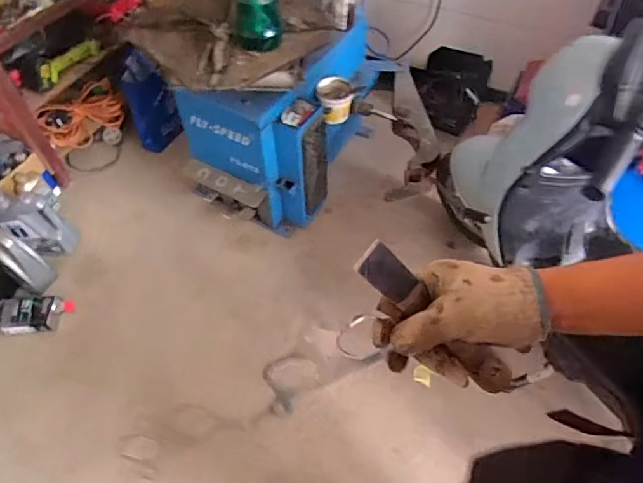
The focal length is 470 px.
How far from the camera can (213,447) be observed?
1322 mm

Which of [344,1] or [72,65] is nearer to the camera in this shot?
[344,1]

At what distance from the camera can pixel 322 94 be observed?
1.620 metres

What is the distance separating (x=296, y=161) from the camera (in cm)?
155.0

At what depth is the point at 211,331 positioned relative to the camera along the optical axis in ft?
4.767

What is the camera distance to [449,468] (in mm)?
1289

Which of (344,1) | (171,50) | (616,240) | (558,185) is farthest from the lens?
(344,1)

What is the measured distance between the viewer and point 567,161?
1064 millimetres

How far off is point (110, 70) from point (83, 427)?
1.421 m

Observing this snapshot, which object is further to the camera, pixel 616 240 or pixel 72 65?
pixel 72 65

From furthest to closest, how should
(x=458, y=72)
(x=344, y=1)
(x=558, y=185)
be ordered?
(x=458, y=72) → (x=344, y=1) → (x=558, y=185)

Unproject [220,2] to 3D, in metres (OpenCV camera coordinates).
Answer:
(-0.318, -0.748, 1.475)

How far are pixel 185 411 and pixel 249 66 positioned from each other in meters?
0.983

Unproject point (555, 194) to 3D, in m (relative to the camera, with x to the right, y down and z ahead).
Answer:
(0.549, -0.111, 1.122)

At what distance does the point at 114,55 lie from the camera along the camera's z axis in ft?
6.365

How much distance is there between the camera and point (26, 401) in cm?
143.5

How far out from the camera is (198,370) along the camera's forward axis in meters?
1.412

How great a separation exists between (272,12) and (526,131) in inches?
28.24

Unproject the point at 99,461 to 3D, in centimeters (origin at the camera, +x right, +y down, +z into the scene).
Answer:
(-61.9, 61.2, 130.1)

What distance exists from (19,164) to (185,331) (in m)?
0.971

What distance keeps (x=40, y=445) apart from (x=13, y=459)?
3.21 inches

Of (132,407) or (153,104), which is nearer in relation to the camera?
(132,407)

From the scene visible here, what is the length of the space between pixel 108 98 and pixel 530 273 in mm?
2079
